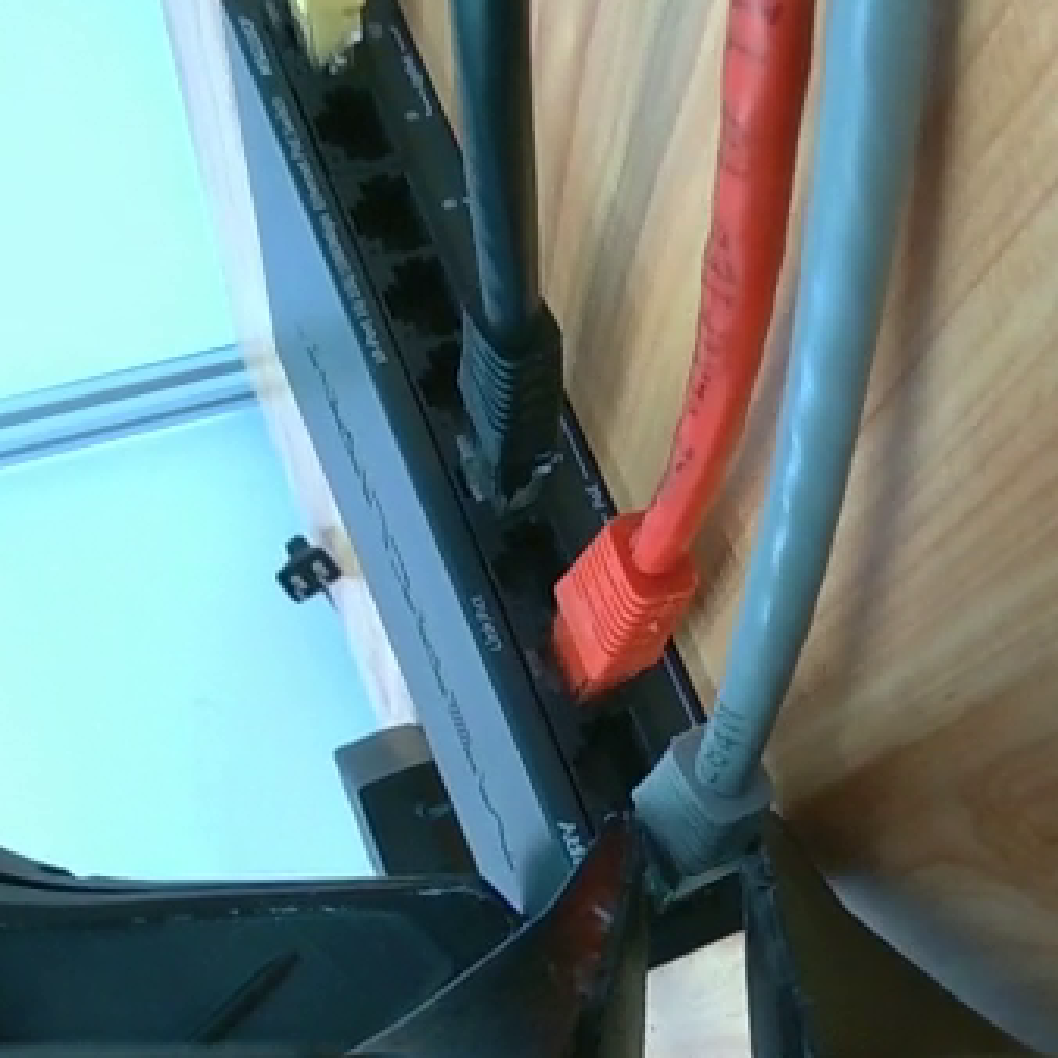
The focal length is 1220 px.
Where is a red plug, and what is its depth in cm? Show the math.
Pixel: (618, 608)
Edges: (568, 571), (662, 648)
Apparent size = √((662 − 568)² + (648 − 571)²) = 122 px
True size ≈ 1.4 cm
Distance from the camera = focal length × true size / apparent size = 1220 × 1.4 / 122 = 14.0 cm
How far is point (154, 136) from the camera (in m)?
0.59
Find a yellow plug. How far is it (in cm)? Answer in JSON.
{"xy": [327, 20], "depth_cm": 17.1}
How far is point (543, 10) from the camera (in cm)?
13.5
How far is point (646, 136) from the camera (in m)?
0.12
